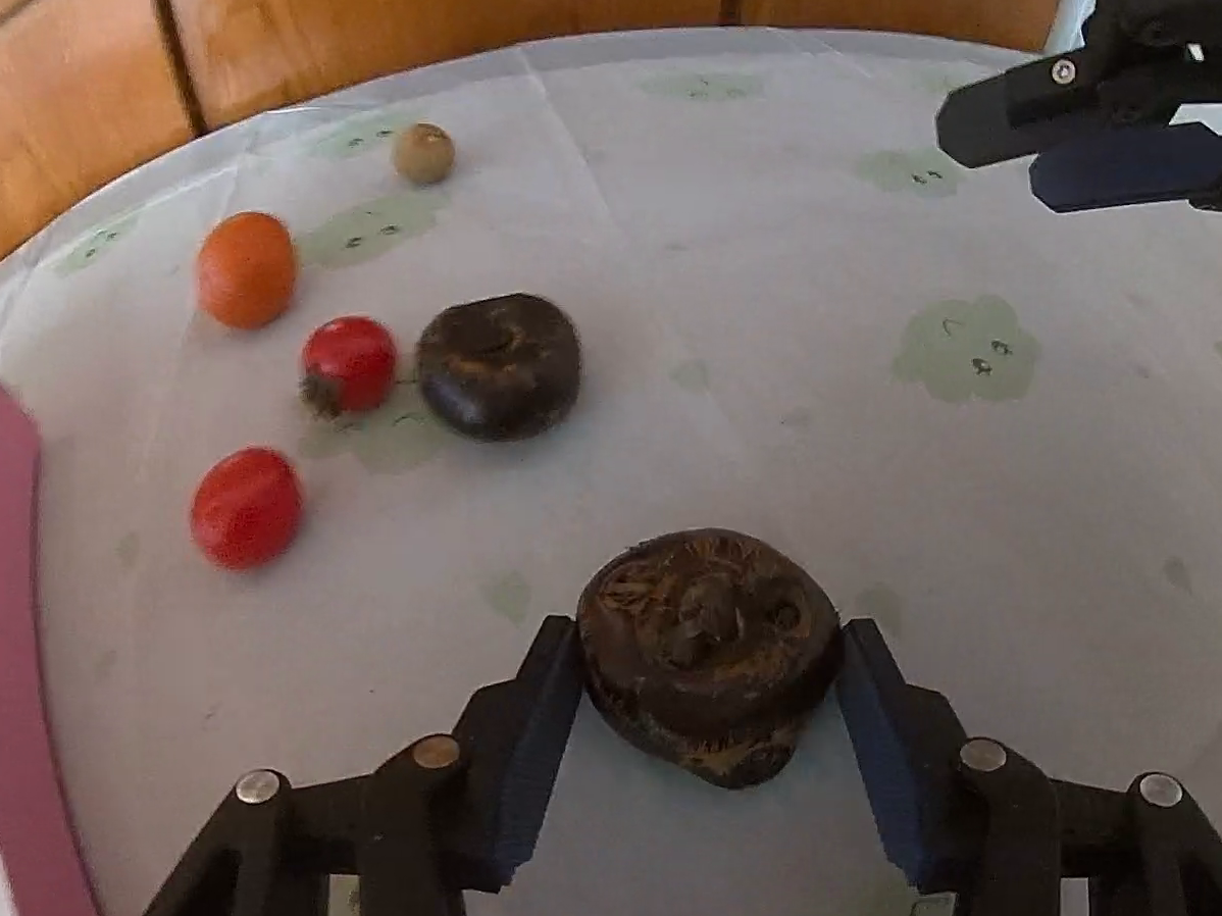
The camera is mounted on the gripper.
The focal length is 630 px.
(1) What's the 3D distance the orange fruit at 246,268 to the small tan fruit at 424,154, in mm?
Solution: about 90 millimetres
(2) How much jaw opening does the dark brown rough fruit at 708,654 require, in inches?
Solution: about 1.8 inches
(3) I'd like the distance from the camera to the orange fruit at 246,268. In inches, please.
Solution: about 5.9 inches
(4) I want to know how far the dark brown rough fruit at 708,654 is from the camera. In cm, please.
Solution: about 10.0 centimetres
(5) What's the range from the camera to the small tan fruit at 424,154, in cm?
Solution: about 20.6 centimetres
